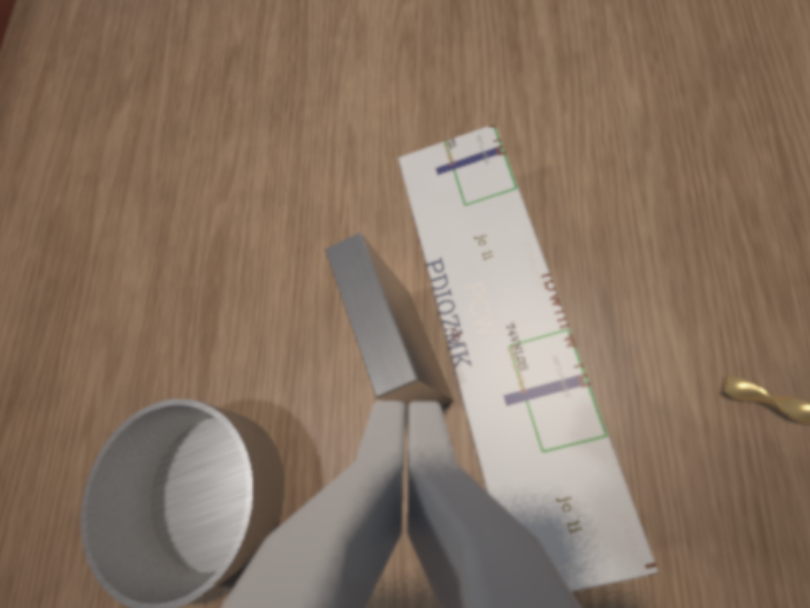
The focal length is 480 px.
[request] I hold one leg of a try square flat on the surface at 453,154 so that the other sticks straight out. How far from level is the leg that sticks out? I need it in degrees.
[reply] 90
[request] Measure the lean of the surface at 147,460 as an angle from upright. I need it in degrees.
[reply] 8
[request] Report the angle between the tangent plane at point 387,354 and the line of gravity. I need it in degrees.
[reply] 90
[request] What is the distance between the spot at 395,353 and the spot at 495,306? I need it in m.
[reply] 0.06
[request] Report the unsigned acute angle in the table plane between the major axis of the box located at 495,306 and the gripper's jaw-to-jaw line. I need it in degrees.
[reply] 75
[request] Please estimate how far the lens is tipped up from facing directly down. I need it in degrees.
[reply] 21
